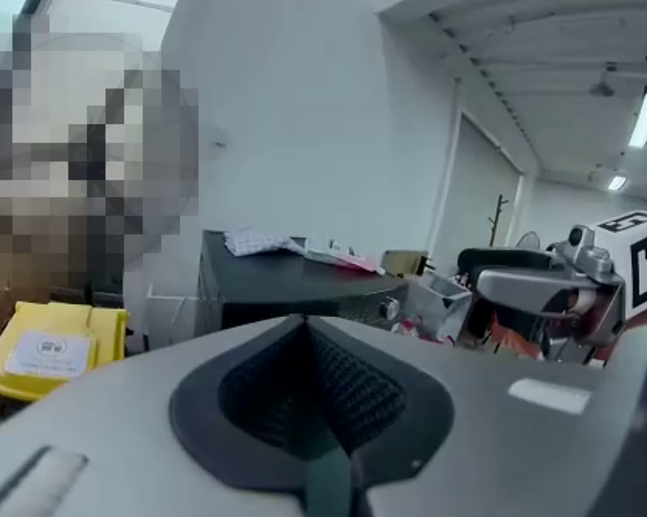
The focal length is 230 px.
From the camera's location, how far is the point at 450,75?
5.178 feet

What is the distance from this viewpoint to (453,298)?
1.63m

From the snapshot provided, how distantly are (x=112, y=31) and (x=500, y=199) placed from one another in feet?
11.17

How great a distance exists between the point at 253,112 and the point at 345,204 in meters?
0.75

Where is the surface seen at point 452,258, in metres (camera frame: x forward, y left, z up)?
(2.947, -1.694, -0.049)

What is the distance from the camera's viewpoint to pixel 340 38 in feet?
3.14

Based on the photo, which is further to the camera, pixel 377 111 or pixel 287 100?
pixel 377 111

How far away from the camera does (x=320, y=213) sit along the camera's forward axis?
1.33 m

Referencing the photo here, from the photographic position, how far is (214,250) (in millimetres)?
639

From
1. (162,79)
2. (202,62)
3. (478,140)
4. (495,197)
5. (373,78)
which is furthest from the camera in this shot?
(495,197)

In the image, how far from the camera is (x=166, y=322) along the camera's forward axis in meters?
0.90

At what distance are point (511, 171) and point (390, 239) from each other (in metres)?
3.68

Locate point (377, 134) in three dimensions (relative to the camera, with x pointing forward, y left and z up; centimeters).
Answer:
(134.9, -36.6, 78.4)

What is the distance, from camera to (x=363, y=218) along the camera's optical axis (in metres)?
1.53

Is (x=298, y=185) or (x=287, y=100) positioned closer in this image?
(x=287, y=100)

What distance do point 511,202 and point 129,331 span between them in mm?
5475

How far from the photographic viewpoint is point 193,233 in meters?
0.99

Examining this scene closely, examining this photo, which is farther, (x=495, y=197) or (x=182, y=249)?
(x=495, y=197)

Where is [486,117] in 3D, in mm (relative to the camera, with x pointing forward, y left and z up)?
(2176, -2006, 1568)

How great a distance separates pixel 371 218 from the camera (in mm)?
1568

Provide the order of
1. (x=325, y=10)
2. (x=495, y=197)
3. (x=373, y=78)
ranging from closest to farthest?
(x=325, y=10) → (x=373, y=78) → (x=495, y=197)

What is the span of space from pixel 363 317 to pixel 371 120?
120.9cm

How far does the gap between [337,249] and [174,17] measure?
120.2cm
